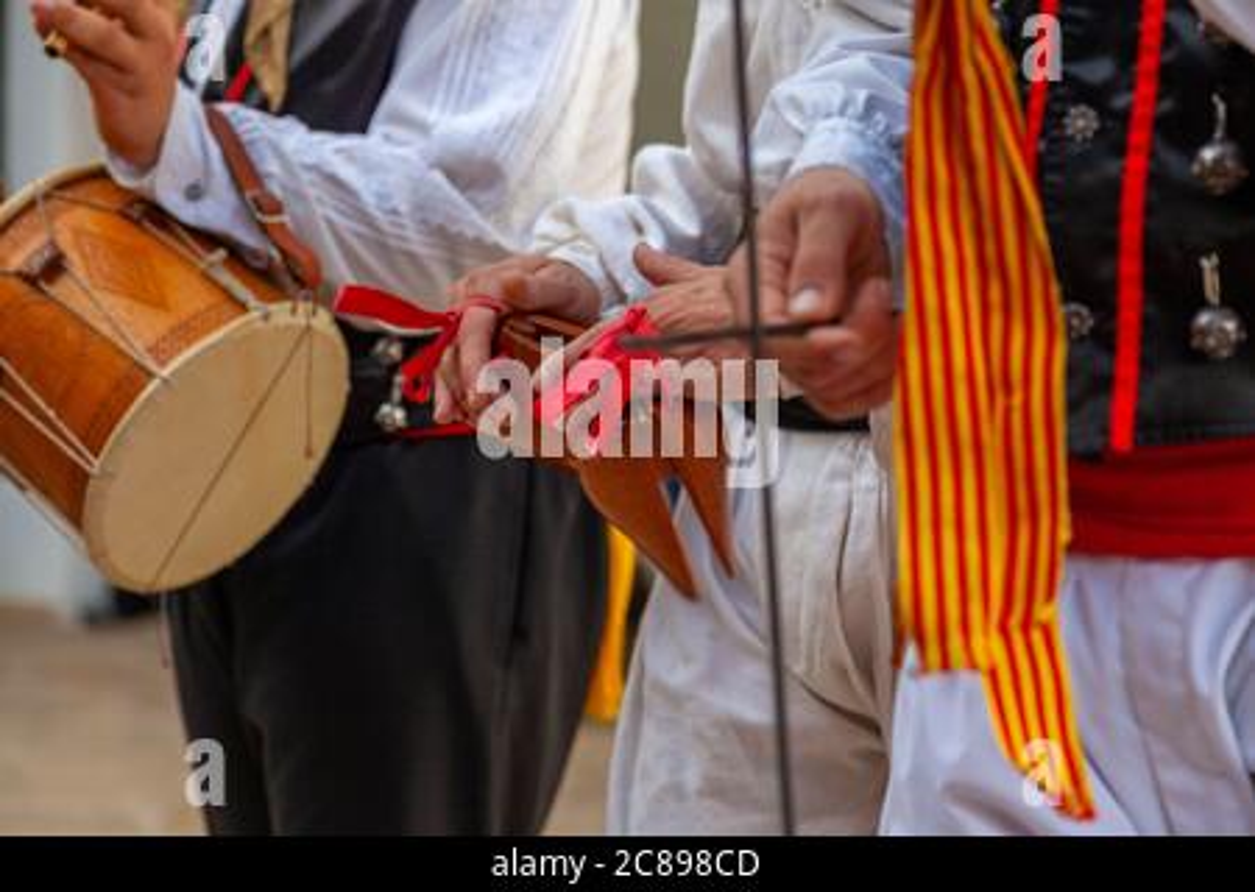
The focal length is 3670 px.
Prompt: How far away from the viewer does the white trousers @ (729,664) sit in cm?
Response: Roughly 268 cm.

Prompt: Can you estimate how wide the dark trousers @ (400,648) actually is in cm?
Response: Roughly 36 cm.

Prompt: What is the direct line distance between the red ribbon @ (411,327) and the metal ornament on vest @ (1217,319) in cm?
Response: Roughly 74 cm.

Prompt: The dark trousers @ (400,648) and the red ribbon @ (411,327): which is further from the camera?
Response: The dark trousers.

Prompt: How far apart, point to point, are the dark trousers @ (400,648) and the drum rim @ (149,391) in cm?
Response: Roughly 41 cm.

